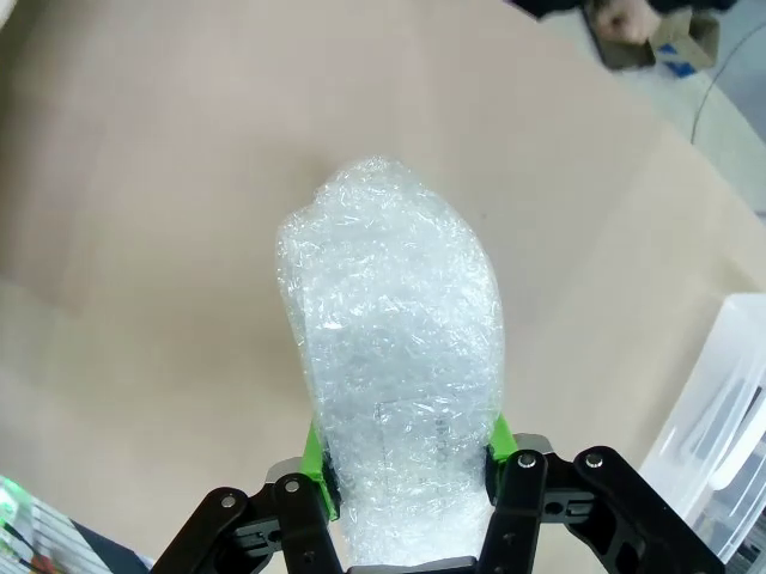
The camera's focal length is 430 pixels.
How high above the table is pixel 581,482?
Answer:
about 23.4 cm
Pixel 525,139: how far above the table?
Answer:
about 0.0 cm
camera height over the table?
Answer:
about 30.8 cm
